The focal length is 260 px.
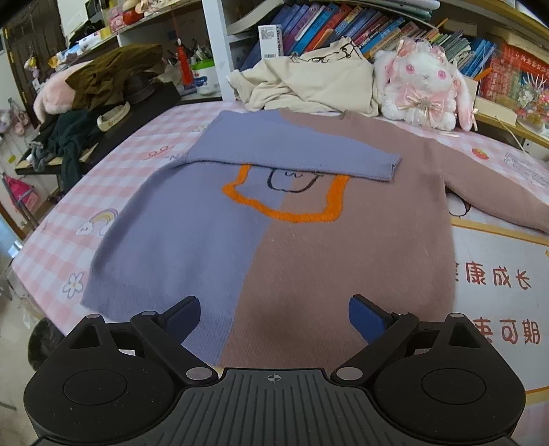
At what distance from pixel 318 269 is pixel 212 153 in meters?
0.248

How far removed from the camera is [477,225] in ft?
0.782

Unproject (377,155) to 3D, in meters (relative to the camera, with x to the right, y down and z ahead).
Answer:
(0.139, -0.111, 0.320)

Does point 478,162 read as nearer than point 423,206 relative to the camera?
No

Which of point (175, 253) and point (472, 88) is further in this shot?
point (472, 88)

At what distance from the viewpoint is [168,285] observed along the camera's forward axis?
0.226 metres

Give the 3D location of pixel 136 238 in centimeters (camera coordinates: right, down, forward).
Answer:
(-16.3, 0.2, 27.2)

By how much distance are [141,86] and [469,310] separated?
79.2 centimetres

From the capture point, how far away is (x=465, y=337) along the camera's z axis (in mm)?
71

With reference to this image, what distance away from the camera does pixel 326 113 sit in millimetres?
462

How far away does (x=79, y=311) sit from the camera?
0.707 ft

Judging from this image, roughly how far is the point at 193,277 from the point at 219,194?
0.370 feet

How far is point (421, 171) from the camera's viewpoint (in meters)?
0.301

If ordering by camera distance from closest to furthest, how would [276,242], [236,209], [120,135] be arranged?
[276,242]
[236,209]
[120,135]

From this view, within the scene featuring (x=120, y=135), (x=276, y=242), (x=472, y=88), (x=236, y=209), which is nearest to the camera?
(x=276, y=242)

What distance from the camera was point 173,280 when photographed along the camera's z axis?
0.755ft

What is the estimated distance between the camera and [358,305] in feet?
0.402

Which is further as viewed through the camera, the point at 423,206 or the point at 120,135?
the point at 120,135

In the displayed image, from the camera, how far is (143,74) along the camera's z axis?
522 millimetres

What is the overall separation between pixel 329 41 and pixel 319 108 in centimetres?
20.3

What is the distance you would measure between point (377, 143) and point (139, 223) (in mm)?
357

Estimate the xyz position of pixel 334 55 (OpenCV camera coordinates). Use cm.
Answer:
(13.1, -40.4, 45.4)

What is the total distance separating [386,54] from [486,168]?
28.6 cm
